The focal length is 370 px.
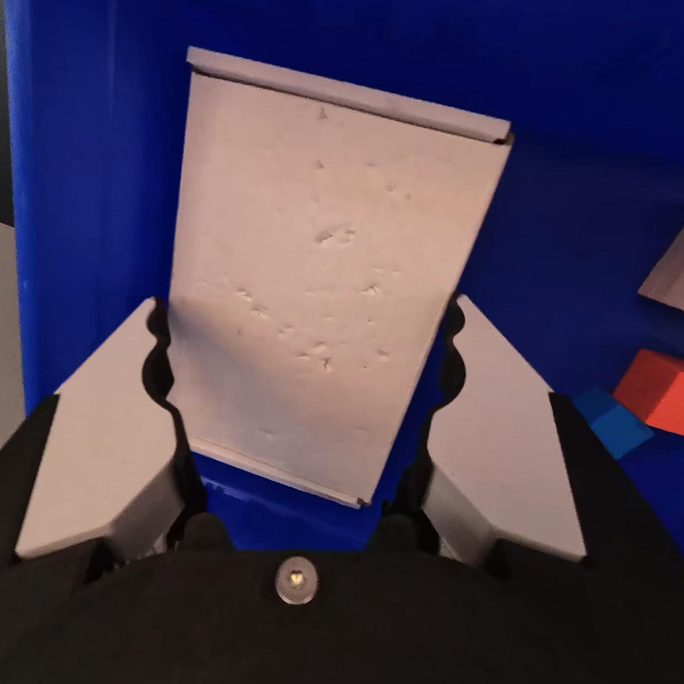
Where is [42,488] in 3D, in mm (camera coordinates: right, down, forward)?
(-54, 26, 63)

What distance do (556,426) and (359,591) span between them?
0.06 meters

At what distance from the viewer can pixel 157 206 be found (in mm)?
134

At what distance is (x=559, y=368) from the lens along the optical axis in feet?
0.61

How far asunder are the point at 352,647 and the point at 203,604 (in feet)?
0.06

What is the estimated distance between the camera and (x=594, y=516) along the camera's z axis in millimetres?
67

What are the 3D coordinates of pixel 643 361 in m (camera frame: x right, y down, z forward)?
(0.128, 0.007, 0.174)

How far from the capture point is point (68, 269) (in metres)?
0.11

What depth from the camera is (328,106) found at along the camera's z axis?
0.11 metres

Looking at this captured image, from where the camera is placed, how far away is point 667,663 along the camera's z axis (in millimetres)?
52

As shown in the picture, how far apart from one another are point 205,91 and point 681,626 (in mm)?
162

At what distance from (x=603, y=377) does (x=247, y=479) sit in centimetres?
17.8

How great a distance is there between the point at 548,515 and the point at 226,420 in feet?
0.42

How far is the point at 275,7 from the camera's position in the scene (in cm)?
10.3

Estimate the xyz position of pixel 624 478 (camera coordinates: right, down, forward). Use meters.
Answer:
(0.050, 0.024, 0.074)

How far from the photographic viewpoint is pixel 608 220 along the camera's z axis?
0.16 meters

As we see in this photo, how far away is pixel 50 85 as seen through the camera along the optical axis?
8.3cm
